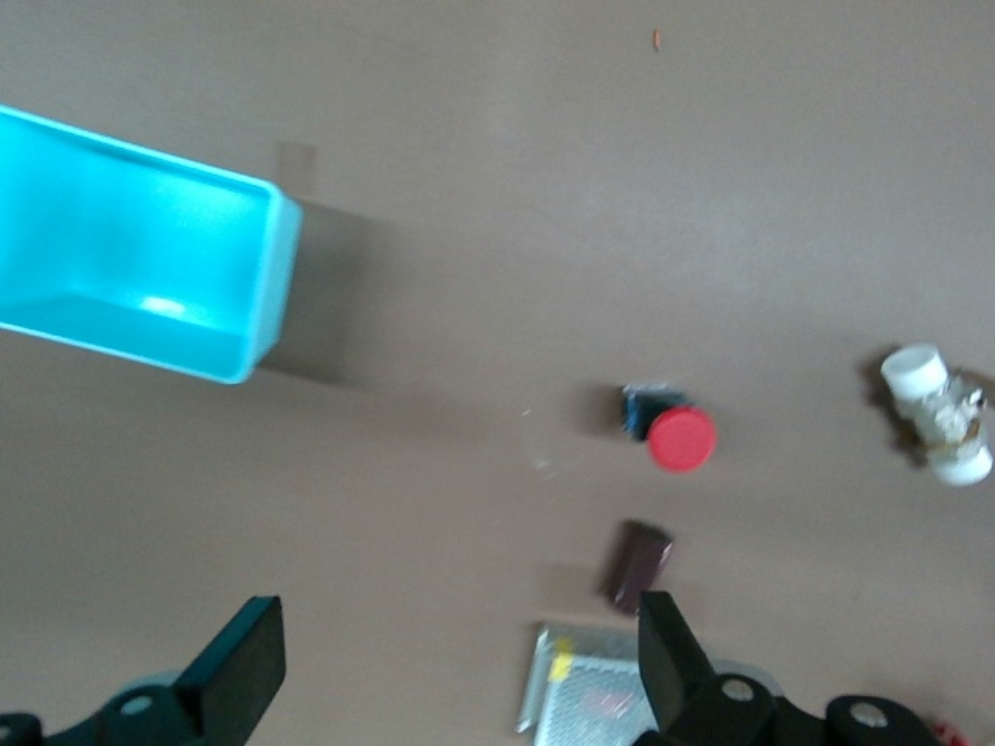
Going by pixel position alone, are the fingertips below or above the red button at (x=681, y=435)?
Below.
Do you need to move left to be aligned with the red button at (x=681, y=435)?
No.
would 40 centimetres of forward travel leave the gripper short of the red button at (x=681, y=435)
No.
